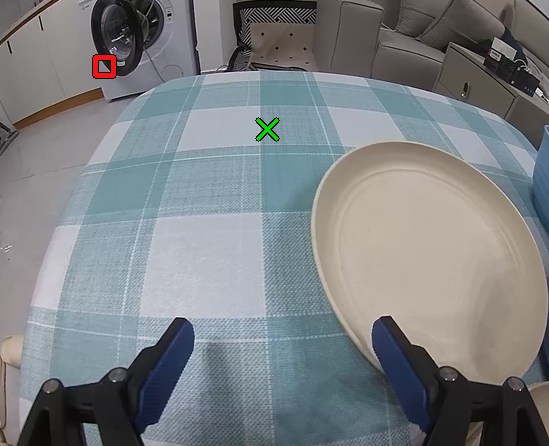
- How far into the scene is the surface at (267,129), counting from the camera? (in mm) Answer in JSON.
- {"result_mm": 241}
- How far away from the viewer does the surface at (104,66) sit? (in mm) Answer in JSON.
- {"result_mm": 1042}
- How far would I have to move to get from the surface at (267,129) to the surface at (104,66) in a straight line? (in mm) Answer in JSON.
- {"result_mm": 1475}
